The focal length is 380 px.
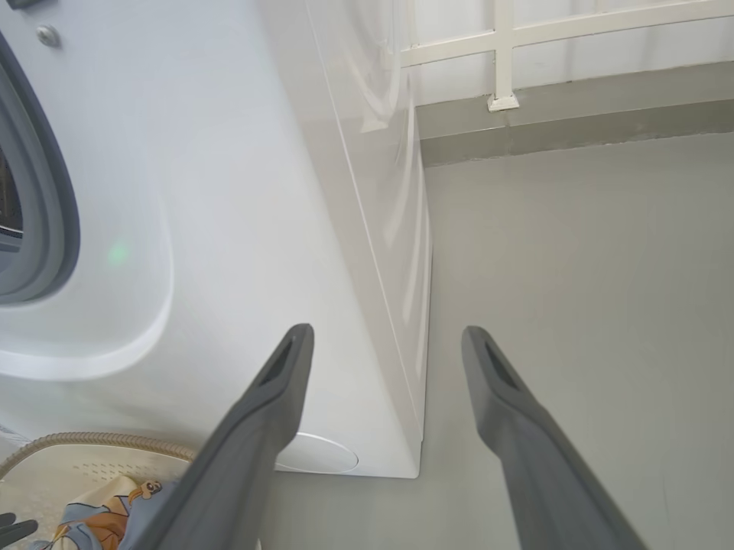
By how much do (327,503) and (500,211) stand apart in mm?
563

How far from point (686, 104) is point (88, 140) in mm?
990

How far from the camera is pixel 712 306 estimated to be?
45.3cm

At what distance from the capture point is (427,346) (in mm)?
490

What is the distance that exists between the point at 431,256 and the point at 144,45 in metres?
0.540

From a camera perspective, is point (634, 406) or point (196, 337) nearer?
point (196, 337)

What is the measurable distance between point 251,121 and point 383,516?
381mm

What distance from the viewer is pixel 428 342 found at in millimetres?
516

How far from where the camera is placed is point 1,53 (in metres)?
0.154

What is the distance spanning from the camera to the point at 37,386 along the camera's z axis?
34.0 cm

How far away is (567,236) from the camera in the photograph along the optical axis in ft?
2.016

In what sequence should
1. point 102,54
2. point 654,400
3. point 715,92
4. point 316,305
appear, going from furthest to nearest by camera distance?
1. point 715,92
2. point 654,400
3. point 316,305
4. point 102,54

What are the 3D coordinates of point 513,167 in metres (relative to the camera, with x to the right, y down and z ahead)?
(0.320, -0.233, 0.812)

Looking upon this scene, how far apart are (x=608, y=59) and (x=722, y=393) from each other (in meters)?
0.813

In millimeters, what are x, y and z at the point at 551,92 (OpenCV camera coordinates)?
(442, -436, 880)

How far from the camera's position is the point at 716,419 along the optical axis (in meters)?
0.357

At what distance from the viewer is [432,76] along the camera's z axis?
877 mm

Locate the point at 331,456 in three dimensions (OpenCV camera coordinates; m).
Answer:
(-0.033, 0.171, 0.351)

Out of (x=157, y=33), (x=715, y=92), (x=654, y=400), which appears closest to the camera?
(x=157, y=33)

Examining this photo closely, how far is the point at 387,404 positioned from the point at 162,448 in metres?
0.224

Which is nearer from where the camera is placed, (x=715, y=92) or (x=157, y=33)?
(x=157, y=33)

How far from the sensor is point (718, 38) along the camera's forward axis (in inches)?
30.90

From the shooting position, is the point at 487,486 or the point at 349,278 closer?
the point at 349,278
